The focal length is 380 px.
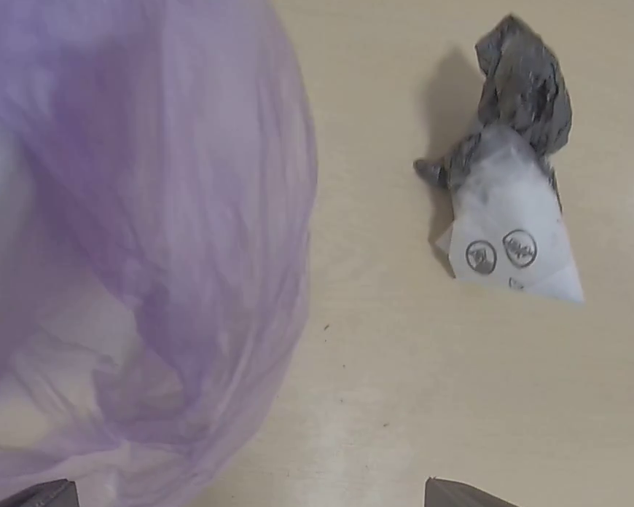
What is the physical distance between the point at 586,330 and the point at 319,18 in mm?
380

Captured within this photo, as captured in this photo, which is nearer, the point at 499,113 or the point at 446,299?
the point at 499,113

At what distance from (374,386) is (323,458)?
0.220ft

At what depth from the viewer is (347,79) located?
13.31 inches

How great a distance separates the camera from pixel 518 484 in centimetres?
27.2

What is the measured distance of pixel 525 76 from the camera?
0.216 metres

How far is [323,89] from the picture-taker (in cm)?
33.3

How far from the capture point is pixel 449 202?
1.046ft

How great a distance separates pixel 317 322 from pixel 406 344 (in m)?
0.072

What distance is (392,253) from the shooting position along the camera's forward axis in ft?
0.997

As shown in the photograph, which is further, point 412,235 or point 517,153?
point 412,235

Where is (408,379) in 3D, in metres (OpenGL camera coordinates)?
(0.073, -0.095, -0.282)

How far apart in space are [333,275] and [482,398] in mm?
155

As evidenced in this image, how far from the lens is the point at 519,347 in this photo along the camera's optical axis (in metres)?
0.297

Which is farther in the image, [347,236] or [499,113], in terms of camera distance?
[347,236]

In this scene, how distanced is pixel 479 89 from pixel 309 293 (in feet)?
0.845

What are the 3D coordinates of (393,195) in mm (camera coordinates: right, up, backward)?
(63, 48, -315)

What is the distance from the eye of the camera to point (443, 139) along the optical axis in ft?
1.092

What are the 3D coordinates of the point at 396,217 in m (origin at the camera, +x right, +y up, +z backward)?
(0.065, 0.030, -0.311)

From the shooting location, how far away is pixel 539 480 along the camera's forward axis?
0.274 metres

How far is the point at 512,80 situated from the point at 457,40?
17.4 cm
